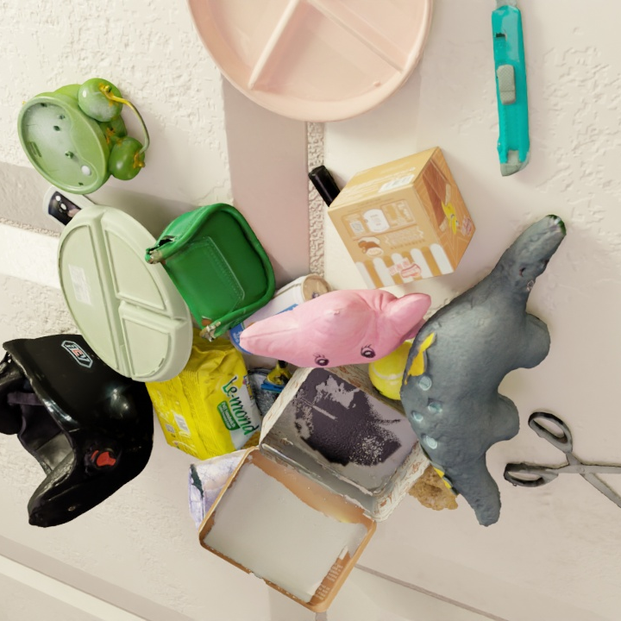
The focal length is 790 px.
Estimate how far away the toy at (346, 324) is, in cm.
79.2
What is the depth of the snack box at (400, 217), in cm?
74.0
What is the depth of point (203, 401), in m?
1.008
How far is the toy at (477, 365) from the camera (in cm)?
79.0
